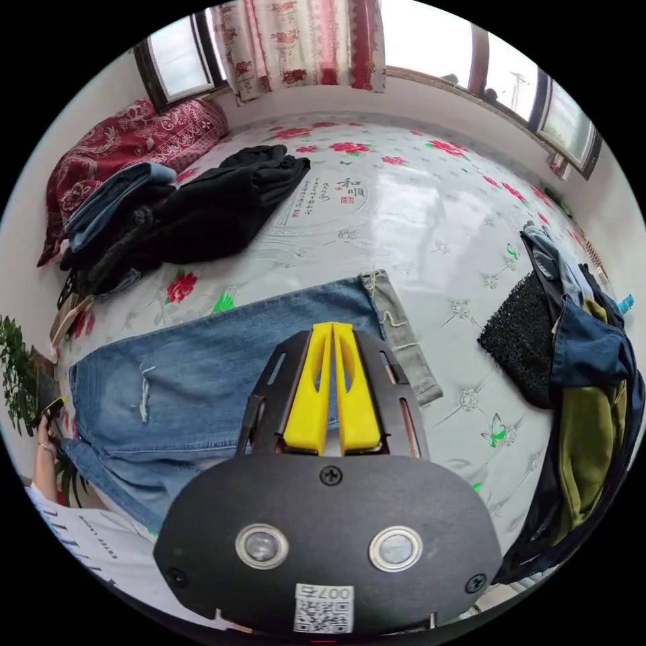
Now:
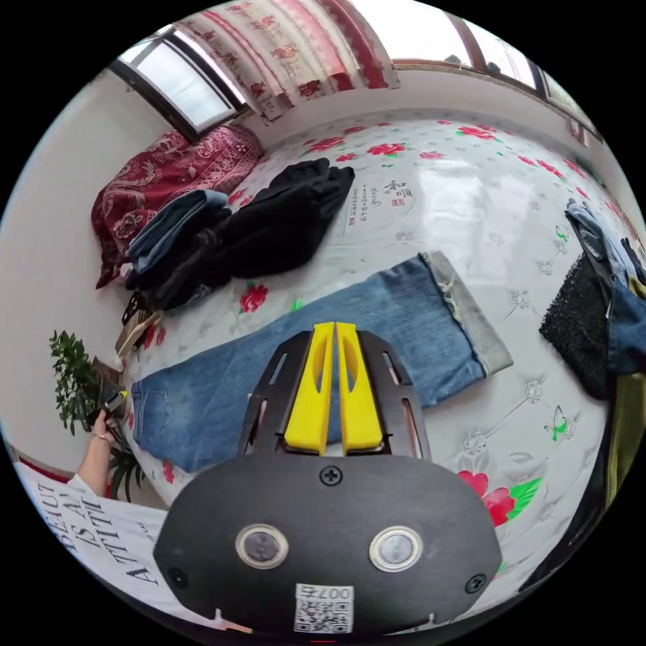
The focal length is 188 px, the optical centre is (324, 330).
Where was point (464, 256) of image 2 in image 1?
[406, 261]
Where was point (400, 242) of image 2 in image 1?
[341, 240]
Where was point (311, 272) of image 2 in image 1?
[243, 263]
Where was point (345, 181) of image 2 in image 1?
[297, 171]
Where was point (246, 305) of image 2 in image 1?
[173, 294]
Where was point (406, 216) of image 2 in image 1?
[353, 214]
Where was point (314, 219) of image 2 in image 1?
[253, 205]
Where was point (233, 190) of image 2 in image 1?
[186, 167]
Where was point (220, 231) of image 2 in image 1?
[157, 209]
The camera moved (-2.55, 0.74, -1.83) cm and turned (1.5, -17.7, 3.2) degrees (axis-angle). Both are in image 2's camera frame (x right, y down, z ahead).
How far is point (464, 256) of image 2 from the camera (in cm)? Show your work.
Match in image 1: (406, 261)
Lens distortion: too large to triangulate
Depth ≈ 26.7 cm
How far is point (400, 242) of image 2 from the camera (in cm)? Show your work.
Match in image 1: (341, 240)
Lens distortion: too large to triangulate
Depth ≈ 32.6 cm
